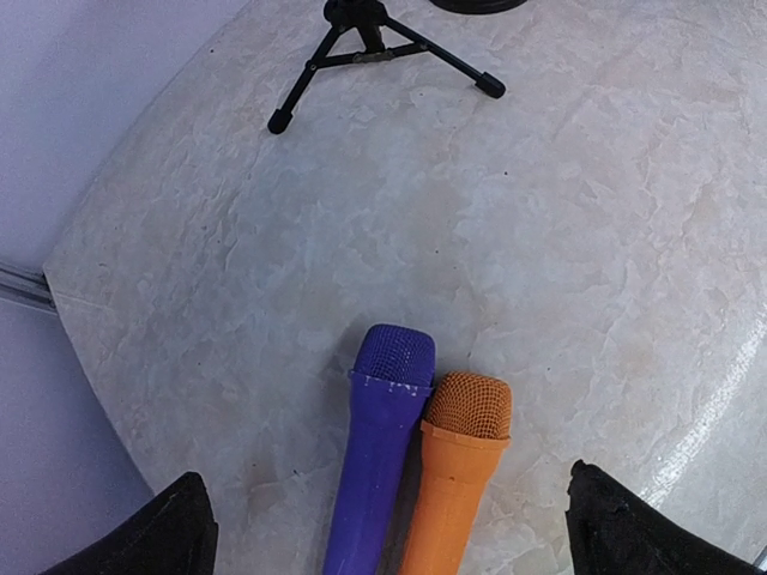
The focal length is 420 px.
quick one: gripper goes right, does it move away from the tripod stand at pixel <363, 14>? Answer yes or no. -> yes
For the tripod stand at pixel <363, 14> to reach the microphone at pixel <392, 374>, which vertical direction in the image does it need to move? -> down
